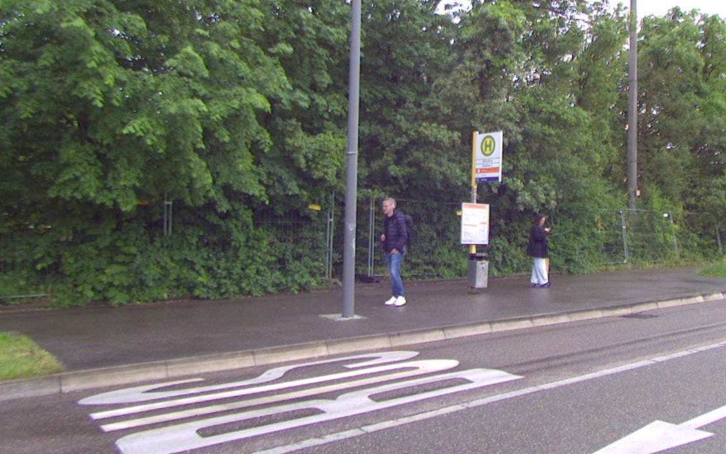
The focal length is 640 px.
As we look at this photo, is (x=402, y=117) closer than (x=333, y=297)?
No

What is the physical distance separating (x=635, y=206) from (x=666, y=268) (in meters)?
3.68

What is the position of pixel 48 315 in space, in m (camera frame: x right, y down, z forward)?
(-5.14, 1.41, 11.29)

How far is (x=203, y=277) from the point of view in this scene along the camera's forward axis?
1238 cm

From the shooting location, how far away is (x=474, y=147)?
13499 millimetres

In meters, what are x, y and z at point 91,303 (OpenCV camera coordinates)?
(-4.56, 1.25, 11.49)

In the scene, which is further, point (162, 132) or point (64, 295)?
point (64, 295)

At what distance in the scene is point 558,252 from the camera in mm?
19024

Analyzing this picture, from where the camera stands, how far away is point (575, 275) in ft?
59.5

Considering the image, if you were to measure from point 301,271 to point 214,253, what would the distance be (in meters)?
1.77

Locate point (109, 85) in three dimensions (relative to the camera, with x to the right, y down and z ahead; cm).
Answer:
(-363, -198, 977)

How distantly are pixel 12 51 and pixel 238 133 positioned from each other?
3.61 m

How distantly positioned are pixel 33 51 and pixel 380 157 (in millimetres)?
7845

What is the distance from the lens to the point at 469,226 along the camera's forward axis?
13.4m

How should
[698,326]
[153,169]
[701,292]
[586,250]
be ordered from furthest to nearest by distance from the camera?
[586,250] → [701,292] → [153,169] → [698,326]

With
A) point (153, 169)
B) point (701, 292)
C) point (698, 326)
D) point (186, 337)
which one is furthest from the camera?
point (701, 292)

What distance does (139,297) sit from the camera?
468 inches

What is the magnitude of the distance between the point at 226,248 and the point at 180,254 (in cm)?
119

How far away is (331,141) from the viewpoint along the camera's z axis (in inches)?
528

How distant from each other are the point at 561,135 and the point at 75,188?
41.1 ft

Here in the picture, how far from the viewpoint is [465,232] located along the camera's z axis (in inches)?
527

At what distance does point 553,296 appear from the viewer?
12.7 metres
